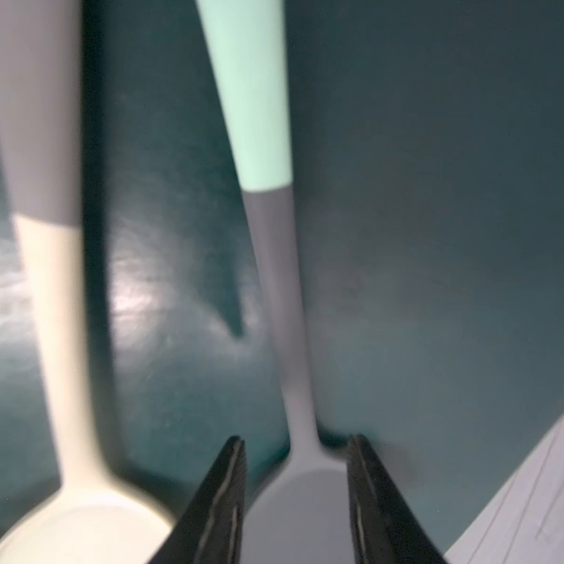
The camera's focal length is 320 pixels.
Prompt: how far ahead along the gripper direction is the grey-handled cream utensil at pixel x=296, y=520
Give it in centimeters. Digits only.
Response: 3.1

Prompt: To point the jaws dead-on at the grey-handled cream utensil at pixel x=296, y=520, how much should they move horizontally and vertically in the gripper's frame? Give it in centimeters. Digits only. Use signs: + is right and up.
Response: +0.1, -9.2

